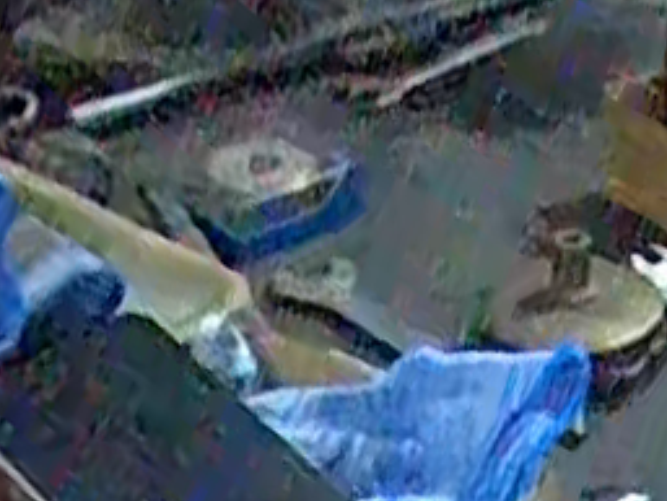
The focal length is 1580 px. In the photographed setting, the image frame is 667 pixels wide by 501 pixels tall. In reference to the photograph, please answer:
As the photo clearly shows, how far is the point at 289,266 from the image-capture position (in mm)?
723

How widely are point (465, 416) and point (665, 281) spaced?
0.17 meters

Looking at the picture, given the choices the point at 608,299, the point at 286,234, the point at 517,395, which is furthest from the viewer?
the point at 286,234

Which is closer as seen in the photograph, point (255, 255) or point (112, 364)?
point (112, 364)

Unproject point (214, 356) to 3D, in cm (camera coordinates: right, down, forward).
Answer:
(-4.1, 3.7, 56.4)

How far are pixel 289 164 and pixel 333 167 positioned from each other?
25 millimetres

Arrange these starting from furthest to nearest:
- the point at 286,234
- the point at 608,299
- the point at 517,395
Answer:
the point at 286,234 → the point at 608,299 → the point at 517,395

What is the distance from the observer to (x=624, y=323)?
0.64m

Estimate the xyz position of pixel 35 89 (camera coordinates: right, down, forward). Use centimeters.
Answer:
(-15.0, -8.1, 83.6)

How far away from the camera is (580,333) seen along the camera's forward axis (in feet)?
2.15

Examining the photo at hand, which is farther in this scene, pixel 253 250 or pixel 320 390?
pixel 253 250

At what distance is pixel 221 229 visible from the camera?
2.473ft

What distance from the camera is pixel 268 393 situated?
22.76 inches

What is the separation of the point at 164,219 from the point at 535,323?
0.20 metres

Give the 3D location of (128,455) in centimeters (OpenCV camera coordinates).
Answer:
(-6.8, 6.9, 54.0)

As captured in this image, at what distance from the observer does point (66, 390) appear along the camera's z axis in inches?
21.80

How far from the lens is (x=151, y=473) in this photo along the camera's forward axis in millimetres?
535

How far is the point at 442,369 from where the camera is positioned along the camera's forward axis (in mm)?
539

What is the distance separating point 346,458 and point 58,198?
6.94 inches

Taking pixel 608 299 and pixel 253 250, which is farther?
pixel 253 250

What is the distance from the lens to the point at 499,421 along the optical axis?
1.710 ft

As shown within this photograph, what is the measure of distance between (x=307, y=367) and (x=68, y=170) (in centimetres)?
25.0
